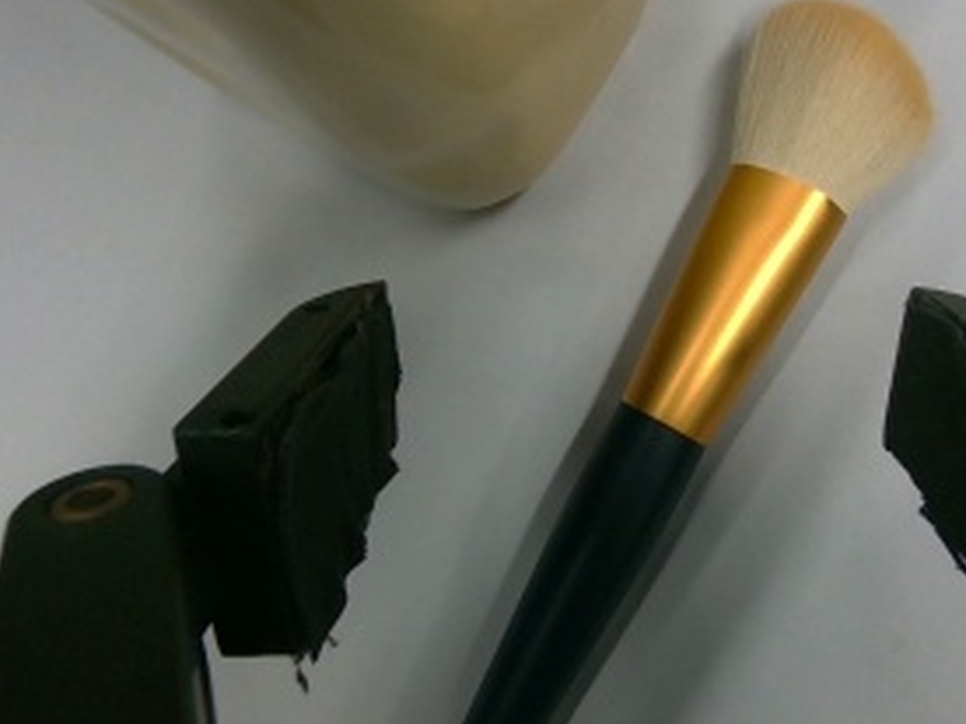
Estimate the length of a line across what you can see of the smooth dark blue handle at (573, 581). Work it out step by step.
Physical size ≈ 1.4 cm
Endpoints: (539, 563), (617, 604)
Apparent size = √((617 - 539)² + (604 - 563)²) = 88 px
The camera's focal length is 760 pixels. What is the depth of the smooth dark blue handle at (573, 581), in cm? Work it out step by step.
Depth = focal length × physical size / apparent size = 760 × 1.4 / 88 = 12.1 cm
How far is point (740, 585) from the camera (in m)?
0.135
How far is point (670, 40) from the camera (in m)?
0.148
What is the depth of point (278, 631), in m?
0.071
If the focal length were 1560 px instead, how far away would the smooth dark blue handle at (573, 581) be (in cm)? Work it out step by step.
Depth = focal length × physical size / apparent size = 1560 × 1.4 / 88 = 24.8 cm
